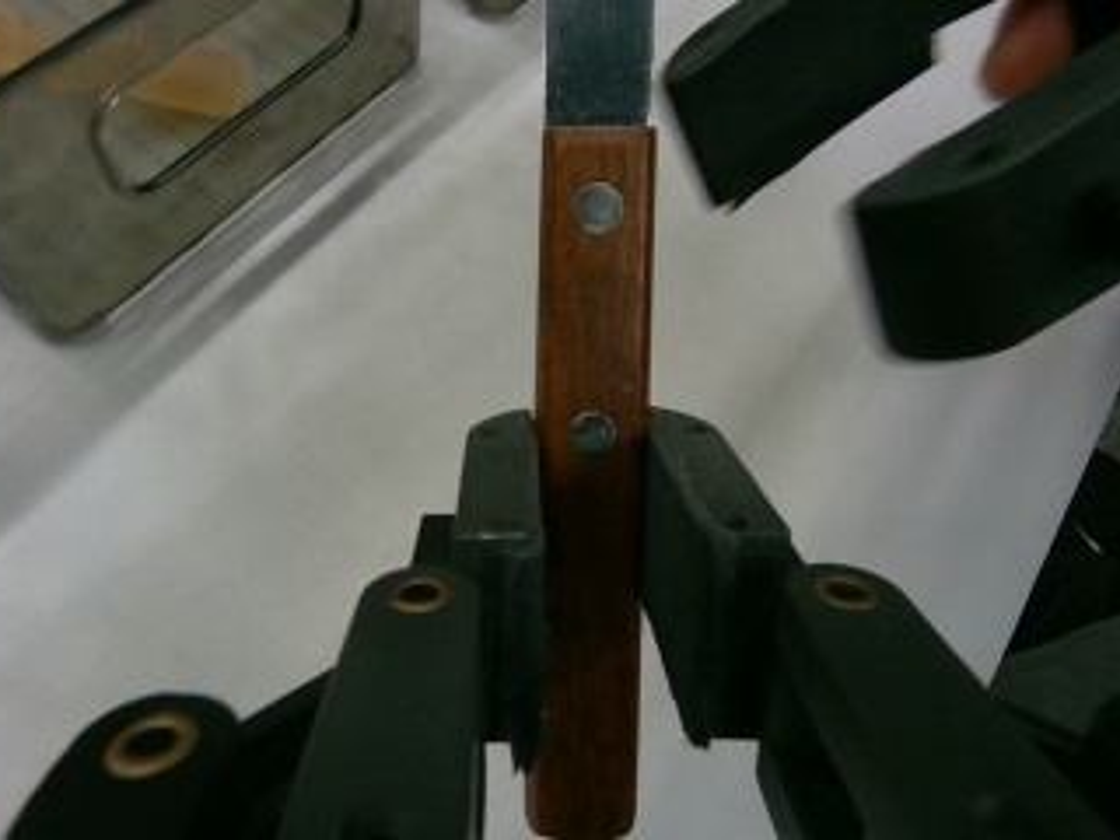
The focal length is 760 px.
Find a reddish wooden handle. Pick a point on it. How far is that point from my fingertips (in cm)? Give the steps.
Where the fingertips would meet: at (588, 471), depth: about 11.4 cm
Reddish wooden handle: at (589, 285), depth: about 8.2 cm
Forward = object depth - fingertip depth = 8.2 - 11.4 = -3.2 cm
Right of the fingertips: about -0.3 cm
Down from the fingertips: about -2.2 cm
Straight-line distance = sqrt(forward^2 + right^2 + down^2) = sqrt((-3.2)^2 + (-0.3)^2 + (-2.2)^2) = 3.9 cm
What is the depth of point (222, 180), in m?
0.208
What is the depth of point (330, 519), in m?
0.192
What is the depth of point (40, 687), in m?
0.169
